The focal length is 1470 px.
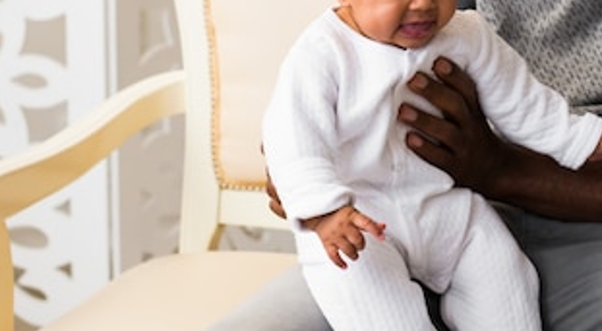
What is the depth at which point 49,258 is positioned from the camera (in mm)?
2529

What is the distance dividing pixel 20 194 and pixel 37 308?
980 millimetres

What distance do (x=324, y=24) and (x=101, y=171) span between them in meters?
1.13

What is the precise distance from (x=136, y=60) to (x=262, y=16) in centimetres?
63

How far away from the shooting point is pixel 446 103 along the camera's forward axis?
140 centimetres

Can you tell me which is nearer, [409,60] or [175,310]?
[409,60]

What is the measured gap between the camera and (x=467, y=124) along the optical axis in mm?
1412

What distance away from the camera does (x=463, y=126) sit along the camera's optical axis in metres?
1.41

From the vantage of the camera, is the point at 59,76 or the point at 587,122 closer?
the point at 587,122

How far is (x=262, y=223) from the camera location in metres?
1.88

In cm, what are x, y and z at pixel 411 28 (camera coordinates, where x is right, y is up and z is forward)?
(10, 12, 133)

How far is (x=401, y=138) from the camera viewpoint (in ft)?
4.61

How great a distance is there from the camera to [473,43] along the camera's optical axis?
140cm

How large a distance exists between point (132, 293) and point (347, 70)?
0.47 meters

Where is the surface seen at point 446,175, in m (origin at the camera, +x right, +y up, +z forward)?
(0.14, -0.01, 1.42)

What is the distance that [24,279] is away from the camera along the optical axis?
8.43 ft

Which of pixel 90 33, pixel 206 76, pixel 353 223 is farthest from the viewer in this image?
pixel 90 33

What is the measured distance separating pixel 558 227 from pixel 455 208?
173 mm

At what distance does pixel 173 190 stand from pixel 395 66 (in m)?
1.22

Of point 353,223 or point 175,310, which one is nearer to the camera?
point 353,223

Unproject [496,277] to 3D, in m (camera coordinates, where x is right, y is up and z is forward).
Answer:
(0.18, -0.11, 1.38)

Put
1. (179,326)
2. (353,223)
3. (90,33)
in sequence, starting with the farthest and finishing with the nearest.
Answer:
1. (90,33)
2. (179,326)
3. (353,223)

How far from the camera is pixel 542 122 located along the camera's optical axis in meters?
1.41
